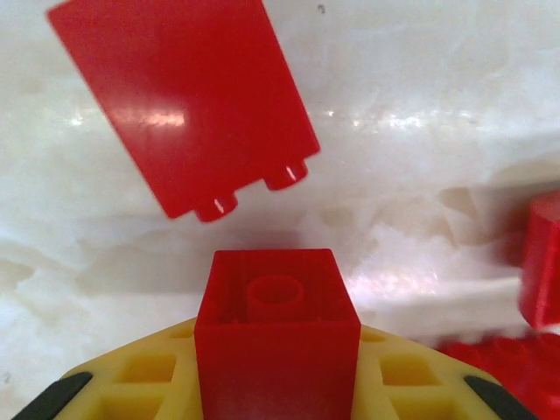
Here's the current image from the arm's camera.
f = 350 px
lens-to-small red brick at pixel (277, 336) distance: 61 mm
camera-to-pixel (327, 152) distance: 95 mm
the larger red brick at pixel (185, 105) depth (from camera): 58 mm
